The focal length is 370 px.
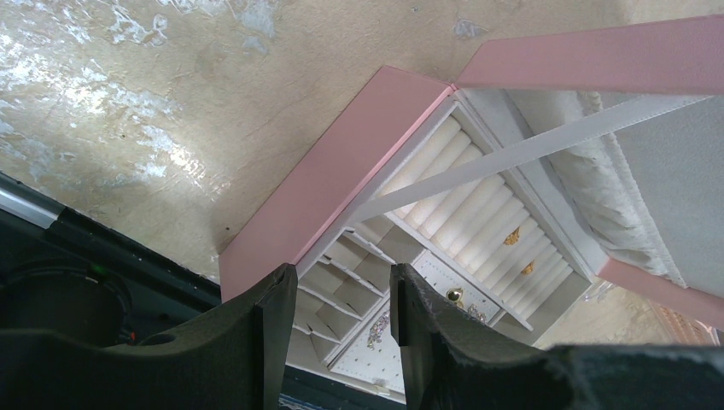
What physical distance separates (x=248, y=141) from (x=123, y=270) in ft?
0.370

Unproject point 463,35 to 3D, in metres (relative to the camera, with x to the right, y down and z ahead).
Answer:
(0.065, -0.117, 0.247)

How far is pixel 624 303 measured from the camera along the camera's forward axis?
0.531 m

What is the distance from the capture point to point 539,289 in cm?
29.9

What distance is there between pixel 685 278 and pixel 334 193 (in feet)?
0.792

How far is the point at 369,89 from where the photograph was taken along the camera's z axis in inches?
8.99

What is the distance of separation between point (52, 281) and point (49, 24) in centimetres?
12.8

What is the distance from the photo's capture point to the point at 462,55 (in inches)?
9.96

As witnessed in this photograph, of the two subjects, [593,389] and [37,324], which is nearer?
[593,389]

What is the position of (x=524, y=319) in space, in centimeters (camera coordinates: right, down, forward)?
(13.3, 9.3, 30.9)

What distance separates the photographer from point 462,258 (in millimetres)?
245

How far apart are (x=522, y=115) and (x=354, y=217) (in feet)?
0.345

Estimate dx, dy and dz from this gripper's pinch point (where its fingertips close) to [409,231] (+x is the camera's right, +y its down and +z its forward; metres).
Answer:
(0.031, -0.012, 0.058)

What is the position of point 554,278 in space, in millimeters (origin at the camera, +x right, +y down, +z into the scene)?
(154, 57, 300)

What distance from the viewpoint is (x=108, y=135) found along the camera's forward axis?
0.195m

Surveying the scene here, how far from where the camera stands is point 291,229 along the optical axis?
7.94 inches

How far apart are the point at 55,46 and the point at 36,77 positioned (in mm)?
18

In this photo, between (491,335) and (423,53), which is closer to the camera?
(491,335)

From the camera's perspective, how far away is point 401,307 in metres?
0.129

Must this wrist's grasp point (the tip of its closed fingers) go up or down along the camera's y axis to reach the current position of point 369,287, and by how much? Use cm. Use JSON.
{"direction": "down", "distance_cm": 2.1}

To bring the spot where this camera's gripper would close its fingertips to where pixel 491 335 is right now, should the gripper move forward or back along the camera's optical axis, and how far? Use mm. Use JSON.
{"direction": "back", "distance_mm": 70}

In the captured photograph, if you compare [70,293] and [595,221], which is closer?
[70,293]

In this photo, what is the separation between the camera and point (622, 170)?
0.175 meters

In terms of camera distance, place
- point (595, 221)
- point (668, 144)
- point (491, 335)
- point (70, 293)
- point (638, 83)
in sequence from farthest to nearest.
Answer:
point (595, 221)
point (70, 293)
point (668, 144)
point (638, 83)
point (491, 335)

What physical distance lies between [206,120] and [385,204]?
122 mm

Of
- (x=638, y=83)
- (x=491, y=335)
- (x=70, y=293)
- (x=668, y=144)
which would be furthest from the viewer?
(x=70, y=293)

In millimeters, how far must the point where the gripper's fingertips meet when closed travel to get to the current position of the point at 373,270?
84
